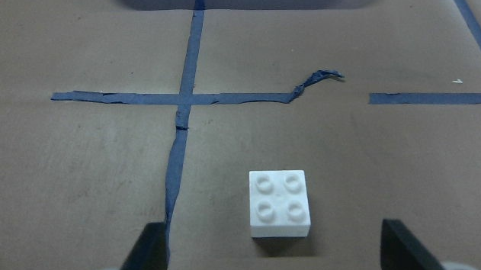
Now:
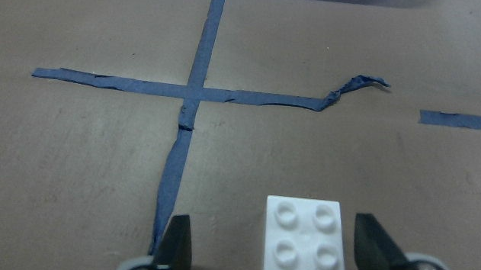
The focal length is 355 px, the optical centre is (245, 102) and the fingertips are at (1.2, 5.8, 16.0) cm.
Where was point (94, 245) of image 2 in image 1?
[121, 225]
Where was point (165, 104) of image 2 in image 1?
[163, 111]
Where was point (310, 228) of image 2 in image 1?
[282, 191]
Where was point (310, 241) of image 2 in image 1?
[283, 200]
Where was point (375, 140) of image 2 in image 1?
[333, 121]
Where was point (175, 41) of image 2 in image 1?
[165, 58]
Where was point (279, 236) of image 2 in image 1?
[259, 199]
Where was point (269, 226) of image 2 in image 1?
[252, 193]
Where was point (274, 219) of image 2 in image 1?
[255, 188]
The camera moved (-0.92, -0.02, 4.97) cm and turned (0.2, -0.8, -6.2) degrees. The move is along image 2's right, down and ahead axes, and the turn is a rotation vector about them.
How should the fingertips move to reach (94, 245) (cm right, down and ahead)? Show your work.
In image 1: (121, 225)
Lens distortion: small
Corrected for the turn = (121, 225) rotated by (-0.2, 0.8, 6.2) degrees = (114, 212)
Shift in y = 212 - 245 = -33 px
Pixels from centre = 212 - 102 = 110 px
Depth = (focal length × move down - pixels from centre × move ahead) / shift = (355 × (-0.02) - 110 × 4.97) / (-33) = (-7.1 - 546.7) / (-33) = -553.8 / (-33) = 16.8 cm
Right of the camera = (x - centre x) × depth / focal length = (94 - 245) × 16.8 / 355 = -7.1 cm
Down from the camera = (y - centre y) × depth / focal length = (245 - 102) × 16.8 / 355 = 6.8 cm
Offset = (right, down, depth) - fingertips = (-7.1, 6.8, 16.8) - (1.2, 5.8, 16.0) = (-8.3, 1.0, 0.8) cm
Between the fingers? no
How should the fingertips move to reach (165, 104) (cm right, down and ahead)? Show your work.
In image 1: (163, 111)
Lens distortion: small
Corrected for the turn = (163, 111) rotated by (-0.2, 0.8, 6.2) degrees = (168, 104)
Shift in x = 168 - 165 = 3 px, too small to triangulate
Depth ≈ 21.1 cm
Right of the camera = (x - centre x) × depth / focal length = (165 - 245) × 21.1 / 355 = -4.8 cm
Down from the camera = (y - centre y) × depth / focal length = (104 - 102) × 21.1 / 355 = 0.1 cm
Offset = (right, down, depth) - fingertips = (-4.8, 0.1, 21.1) - (1.2, 5.8, 16.0) = (-6.0, -5.7, 5.1) cm
Between the fingers? no
